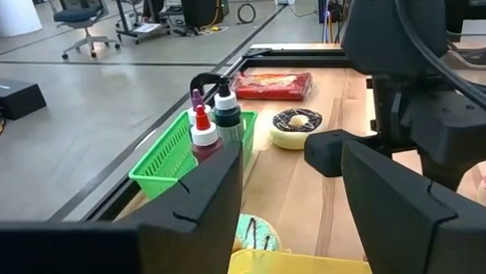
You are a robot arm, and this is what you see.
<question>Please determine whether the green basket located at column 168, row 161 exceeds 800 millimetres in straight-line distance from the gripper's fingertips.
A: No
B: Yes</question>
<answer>A: No</answer>
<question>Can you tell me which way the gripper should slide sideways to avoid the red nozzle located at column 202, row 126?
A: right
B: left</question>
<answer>A: right</answer>
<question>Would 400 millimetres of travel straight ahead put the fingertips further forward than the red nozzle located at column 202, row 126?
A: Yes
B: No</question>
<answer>A: Yes</answer>
